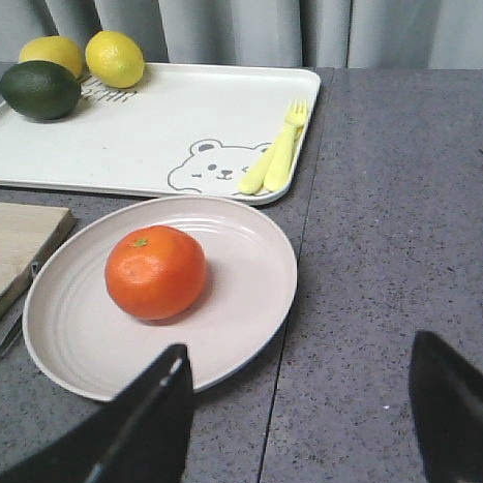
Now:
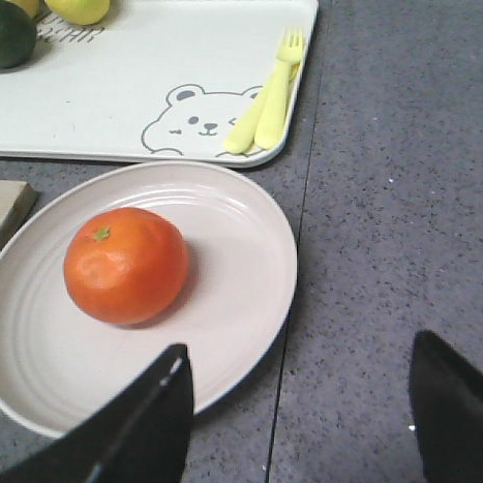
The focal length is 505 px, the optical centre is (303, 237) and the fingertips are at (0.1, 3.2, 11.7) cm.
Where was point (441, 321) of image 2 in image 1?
[413, 328]
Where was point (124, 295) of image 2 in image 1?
[156, 291]
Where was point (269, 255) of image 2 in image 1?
[273, 272]
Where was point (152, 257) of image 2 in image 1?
[180, 262]
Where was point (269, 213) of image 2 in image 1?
[275, 239]
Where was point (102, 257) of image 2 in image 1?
[141, 259]
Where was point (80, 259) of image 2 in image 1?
[122, 260]
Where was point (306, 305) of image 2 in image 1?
[302, 313]
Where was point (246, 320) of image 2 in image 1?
[252, 321]
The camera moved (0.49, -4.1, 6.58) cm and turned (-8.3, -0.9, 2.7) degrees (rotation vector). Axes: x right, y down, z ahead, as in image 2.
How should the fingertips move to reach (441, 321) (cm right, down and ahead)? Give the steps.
Match in image 1: (413, 328)
Lens distortion: small
Without the rotation = (413, 328) rotated by (8.3, 0.9, -2.7) degrees = (422, 249)
Shift in y = 249 - 321 = -72 px
Pixels from centre = 249 - 237 = 12 px
Depth = (focal length * move down - pixels from centre * move ahead) / shift = (505 * (-4.1) - 12 * 6.58) / (-72) = (-2070.5 - 78.96) / (-72) = -2149.46 / (-72) = 29.9 cm
Right of the camera = (x - centre x) * depth / focal length = (441 - 303) * 29.9 / 505 = 8.2 cm
Down from the camera = (y - centre y) * depth / focal length = (321 - 237) * 29.9 / 505 = 5.0 cm
Offset = (right, down, depth) - fingertips = (8.2, 5.0, 29.9) - (0.1, 3.2, 11.7) = (8.1, 1.8, 18.2) cm
Is that point where the fingertips would close? no
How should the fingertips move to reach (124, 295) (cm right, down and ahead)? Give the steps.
Match in image 1: (156, 291)
Lens distortion: small
Without the rotation = (156, 291) rotated by (8.3, 0.9, -2.7) degrees = (166, 224)
Shift in y = 224 - 295 = -71 px
Pixels from centre = 224 - 237 = -13 px
Depth = (focal length * move down - pixels from centre * move ahead) / shift = (505 * (-4.1) - (-13) * 6.58) / (-71) = (-2070.5 - (-85.54)) / (-71) = -1984.96 / (-71) = 28.0 cm
Right of the camera = (x - centre x) * depth / focal length = (124 - 303) * 28.0 / 505 = -9.9 cm
Down from the camera = (y - centre y) * depth / focal length = (295 - 237) * 28.0 / 505 = 3.2 cm
Offset = (right, down, depth) - fingertips = (-9.9, 3.2, 28.0) - (0.1, 3.2, 11.7) = (-10.0, 0.0, 16.3) cm
Is that point where the fingertips would close? no
